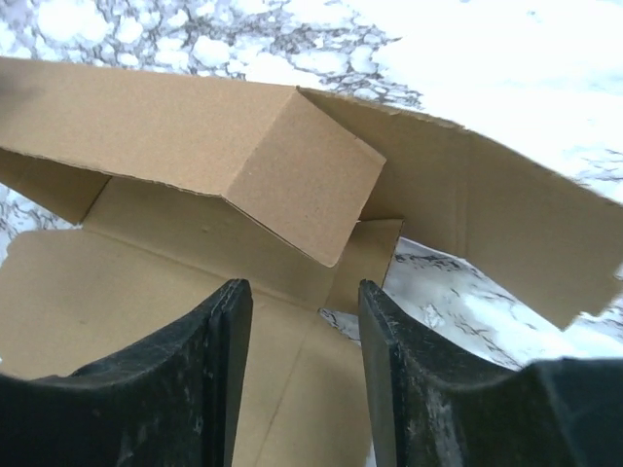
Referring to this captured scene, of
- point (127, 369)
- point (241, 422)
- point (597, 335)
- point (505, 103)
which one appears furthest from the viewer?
point (505, 103)

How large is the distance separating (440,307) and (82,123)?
16.5 centimetres

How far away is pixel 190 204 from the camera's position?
0.253m

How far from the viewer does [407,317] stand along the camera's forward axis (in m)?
0.104

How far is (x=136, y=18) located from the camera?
0.351 m

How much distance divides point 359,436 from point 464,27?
0.230 metres

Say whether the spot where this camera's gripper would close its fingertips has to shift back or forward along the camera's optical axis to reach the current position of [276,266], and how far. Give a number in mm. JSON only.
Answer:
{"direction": "forward", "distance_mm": 72}

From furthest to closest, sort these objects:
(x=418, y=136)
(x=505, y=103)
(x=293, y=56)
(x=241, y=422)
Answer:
(x=293, y=56) → (x=505, y=103) → (x=241, y=422) → (x=418, y=136)

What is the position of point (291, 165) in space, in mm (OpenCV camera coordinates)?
(-6, -20, 128)

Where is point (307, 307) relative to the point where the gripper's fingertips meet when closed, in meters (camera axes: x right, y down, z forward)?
(0.001, 0.017, 0.058)

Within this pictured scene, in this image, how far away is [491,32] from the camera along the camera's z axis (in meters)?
0.241

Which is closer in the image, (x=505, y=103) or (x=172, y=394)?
(x=172, y=394)

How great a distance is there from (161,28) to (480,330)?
321 mm

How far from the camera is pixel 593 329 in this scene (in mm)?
168

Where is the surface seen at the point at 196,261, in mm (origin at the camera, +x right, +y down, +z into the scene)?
(-64, 16, 237)

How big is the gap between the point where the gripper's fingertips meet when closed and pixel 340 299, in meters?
0.057

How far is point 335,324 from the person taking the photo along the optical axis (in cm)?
20.0

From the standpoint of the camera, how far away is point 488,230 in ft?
0.491

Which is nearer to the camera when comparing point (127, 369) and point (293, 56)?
point (127, 369)

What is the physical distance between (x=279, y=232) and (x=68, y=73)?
131 mm

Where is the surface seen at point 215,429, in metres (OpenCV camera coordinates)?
(-0.023, 0.047, 0.101)

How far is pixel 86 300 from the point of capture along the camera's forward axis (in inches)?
9.79

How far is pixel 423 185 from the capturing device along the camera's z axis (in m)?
0.149

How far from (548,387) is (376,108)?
10.6cm

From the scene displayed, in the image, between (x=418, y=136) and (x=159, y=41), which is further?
(x=159, y=41)

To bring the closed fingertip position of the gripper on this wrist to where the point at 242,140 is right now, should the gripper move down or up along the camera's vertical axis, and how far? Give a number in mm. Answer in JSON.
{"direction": "up", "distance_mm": 48}

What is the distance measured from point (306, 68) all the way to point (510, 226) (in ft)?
0.602
